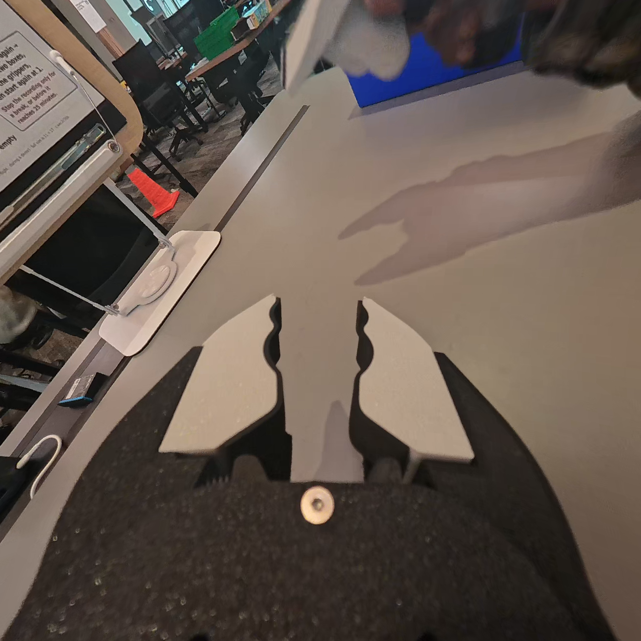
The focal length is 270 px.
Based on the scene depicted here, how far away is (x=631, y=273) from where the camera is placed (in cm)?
16.3

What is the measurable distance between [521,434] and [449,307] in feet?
0.300

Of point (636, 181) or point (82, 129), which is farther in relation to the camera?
point (82, 129)

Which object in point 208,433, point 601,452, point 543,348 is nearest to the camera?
point 208,433

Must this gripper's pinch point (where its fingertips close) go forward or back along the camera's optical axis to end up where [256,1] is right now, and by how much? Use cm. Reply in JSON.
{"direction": "forward", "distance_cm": 205.7}

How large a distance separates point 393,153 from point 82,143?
0.364 metres

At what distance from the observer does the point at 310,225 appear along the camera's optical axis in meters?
0.336

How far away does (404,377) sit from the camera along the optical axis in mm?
82

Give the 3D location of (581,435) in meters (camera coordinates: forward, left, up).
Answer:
(0.138, -0.134, -0.059)

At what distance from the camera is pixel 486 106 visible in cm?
30.0

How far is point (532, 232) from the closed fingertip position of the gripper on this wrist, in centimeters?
18.2

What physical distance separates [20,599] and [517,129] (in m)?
0.642

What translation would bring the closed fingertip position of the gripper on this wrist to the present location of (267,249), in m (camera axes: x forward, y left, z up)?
(0.210, 0.069, 0.084)

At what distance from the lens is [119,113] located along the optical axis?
1.083 feet

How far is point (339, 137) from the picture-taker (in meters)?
0.420

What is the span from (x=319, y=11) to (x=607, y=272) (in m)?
0.222

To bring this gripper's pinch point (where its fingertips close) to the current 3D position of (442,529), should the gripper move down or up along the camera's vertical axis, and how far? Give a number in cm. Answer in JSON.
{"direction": "down", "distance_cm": 4.6}

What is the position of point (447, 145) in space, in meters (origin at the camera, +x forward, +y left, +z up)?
(0.297, -0.140, 0.193)

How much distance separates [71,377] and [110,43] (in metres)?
7.415

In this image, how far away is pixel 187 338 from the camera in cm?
33.3

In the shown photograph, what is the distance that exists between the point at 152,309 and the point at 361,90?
0.456 meters

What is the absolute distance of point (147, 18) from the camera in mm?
3520

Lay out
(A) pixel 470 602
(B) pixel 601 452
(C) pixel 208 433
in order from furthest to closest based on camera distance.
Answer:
(B) pixel 601 452
(C) pixel 208 433
(A) pixel 470 602

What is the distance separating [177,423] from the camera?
6.7 cm

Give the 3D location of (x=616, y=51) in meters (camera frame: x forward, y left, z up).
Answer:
(0.159, -0.175, 0.158)

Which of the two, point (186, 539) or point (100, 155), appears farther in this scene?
point (100, 155)

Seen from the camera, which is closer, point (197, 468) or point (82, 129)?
point (197, 468)
